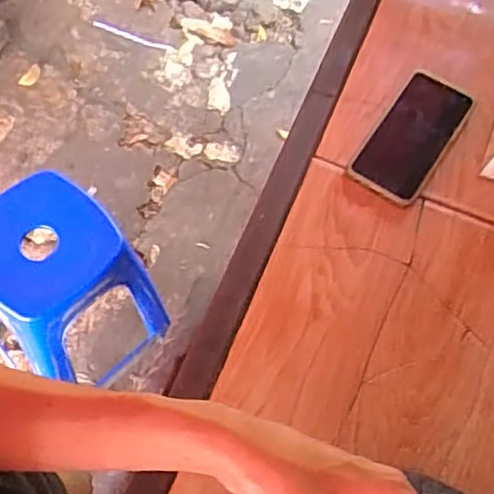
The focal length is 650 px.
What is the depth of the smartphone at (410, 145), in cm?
72.3
